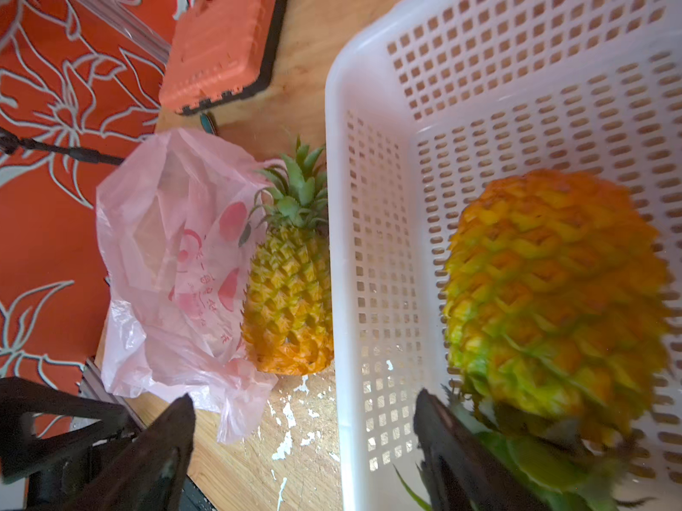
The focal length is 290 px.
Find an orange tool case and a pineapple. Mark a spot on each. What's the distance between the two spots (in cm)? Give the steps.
Orange tool case: at (228, 33), depth: about 46.2 cm
Pineapple: at (287, 304), depth: about 24.9 cm
Difference in the image plane: about 38.6 cm
Depth difference = 46.2 - 24.9 = 21.3 cm
Distance = sqrt(difference in the image plane^2 + depth difference^2) = sqrt(38.6^2 + 21.3^2) = 44.1 cm
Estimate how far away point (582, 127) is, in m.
0.219
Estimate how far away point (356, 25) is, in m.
0.382
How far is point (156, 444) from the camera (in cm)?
7.3
